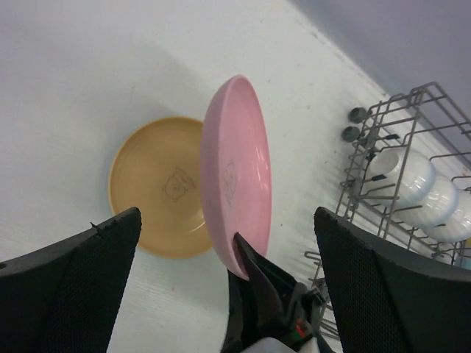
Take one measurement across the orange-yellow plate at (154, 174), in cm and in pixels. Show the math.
Actual span ≈ 18.2 cm
Edges: (152, 122), (162, 255)
Span in the image = √((162 − 152)² + (255 − 122)²) = 133 px
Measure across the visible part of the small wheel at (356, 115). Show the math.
Actual span ≈ 3.6 cm
Edges: (348, 115), (366, 115)
Span in the image = 366 − 348 = 18 px
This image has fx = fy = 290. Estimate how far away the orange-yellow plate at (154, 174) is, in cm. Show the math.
Depth = focal length × actual span ÷ span in the image = 290 × 18.2 ÷ 133 = 39.7 cm
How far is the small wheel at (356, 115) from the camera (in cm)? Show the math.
Depth = focal length × actual span ÷ span in the image = 290 × 3.6 ÷ 18 = 58.0 cm
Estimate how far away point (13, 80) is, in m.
0.34
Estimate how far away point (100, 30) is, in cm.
38.9
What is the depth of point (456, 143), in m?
0.74
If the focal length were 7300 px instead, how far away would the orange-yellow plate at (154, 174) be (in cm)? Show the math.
Depth = focal length × actual span ÷ span in the image = 7300 × 18.2 ÷ 133 = 998.9 cm
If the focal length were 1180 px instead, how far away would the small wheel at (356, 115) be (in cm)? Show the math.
Depth = focal length × actual span ÷ span in the image = 1180 × 3.6 ÷ 18 = 236.0 cm
